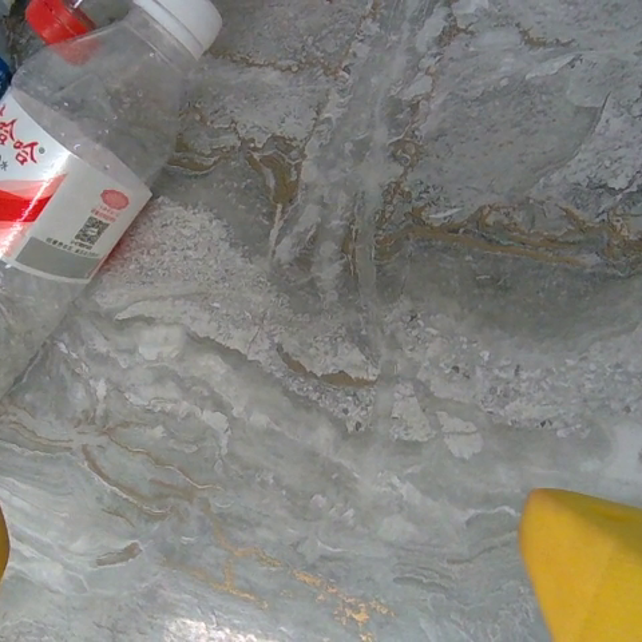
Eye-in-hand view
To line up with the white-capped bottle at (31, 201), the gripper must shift left.
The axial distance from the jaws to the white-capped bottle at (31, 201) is 12 centimetres.
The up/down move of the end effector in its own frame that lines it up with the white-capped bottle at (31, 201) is 3 centimetres up.
